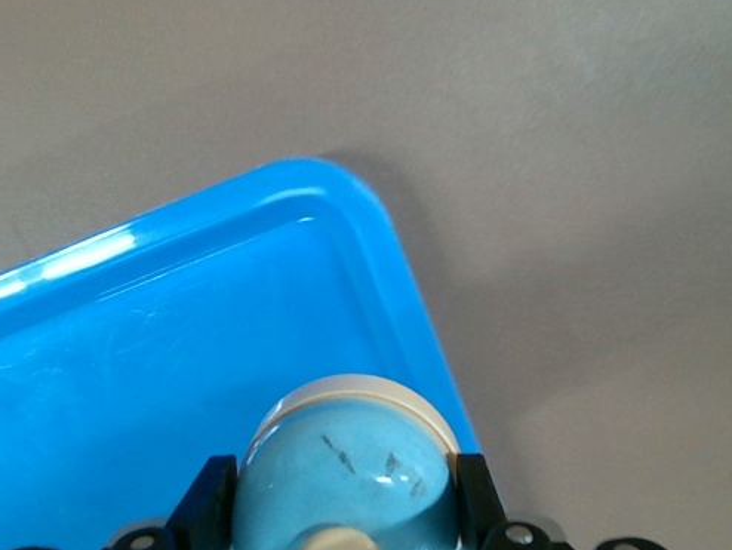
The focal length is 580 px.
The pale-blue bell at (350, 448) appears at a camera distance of 13.3 centimetres.
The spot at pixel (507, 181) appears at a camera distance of 25.1 centimetres.
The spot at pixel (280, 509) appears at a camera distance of 13.1 centimetres.
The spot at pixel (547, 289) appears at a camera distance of 25.7 centimetres.
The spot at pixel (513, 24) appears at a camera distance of 24.1 centimetres.
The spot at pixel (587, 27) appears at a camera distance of 24.1 centimetres.
